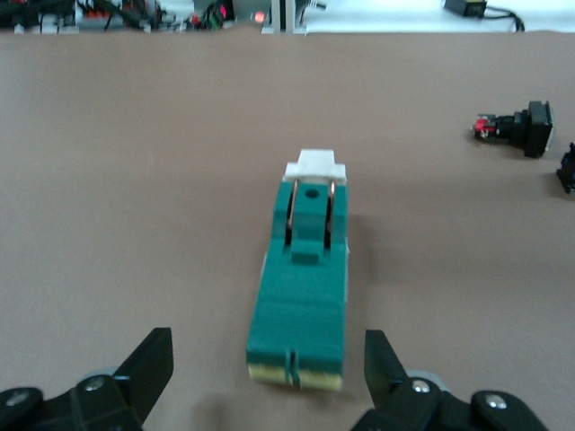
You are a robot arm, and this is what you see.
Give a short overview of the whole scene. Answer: The camera looks down at a plain brownish work surface with a teal and white part lying near the middle. Two black gripper fingers reach in from the bottom corners, and a couple of small black components sit near the right edge. Cables and other equipment are partly visible along the top.
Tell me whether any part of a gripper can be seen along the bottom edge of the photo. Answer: Yes, black gripper fingers are visible there.
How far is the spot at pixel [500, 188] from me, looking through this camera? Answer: 28.3cm.
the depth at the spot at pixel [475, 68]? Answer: 48.4cm.
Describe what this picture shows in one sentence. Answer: A teal component with a white top end and a pale yellow bottom end lies on a plain brownish surface, between two black gripper fingers, with small black parts off to the right.
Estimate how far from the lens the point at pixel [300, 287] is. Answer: 17.4cm.
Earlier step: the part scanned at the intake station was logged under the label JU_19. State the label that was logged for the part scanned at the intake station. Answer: The part was logged under the label JU_19.
